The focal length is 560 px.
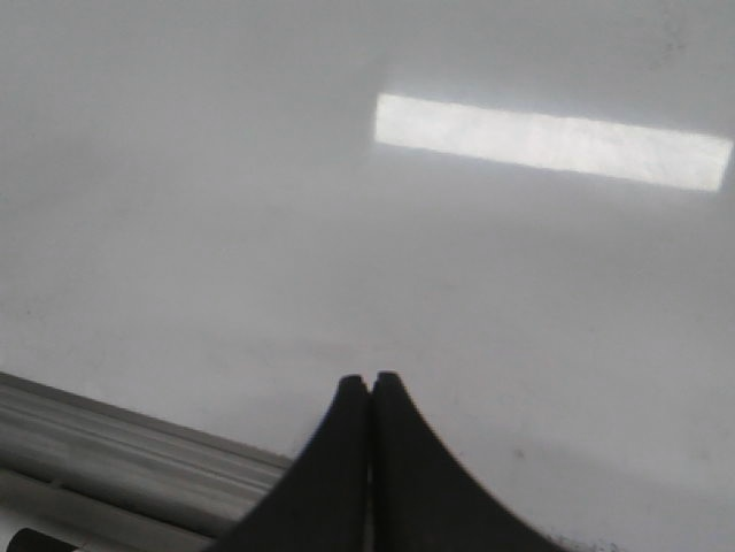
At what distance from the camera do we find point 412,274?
18.9cm

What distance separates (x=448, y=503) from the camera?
0.070 metres

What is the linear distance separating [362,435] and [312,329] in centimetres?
10.2

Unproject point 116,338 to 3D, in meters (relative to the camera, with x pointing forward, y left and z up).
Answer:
(0.195, 0.088, -0.026)

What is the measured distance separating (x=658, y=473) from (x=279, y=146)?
0.164 m

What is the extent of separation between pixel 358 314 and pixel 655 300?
0.094 meters

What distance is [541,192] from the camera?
0.191 meters

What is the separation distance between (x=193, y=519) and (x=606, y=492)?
0.128 metres

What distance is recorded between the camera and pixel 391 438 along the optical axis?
87mm

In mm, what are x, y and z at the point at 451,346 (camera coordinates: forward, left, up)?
(183, -26, -27)

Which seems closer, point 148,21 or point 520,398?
point 520,398

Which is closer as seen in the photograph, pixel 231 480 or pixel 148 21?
pixel 231 480

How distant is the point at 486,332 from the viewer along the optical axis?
182 mm

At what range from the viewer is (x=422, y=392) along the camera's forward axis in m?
0.182

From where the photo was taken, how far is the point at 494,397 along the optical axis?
179 mm

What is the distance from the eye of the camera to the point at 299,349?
18.8cm

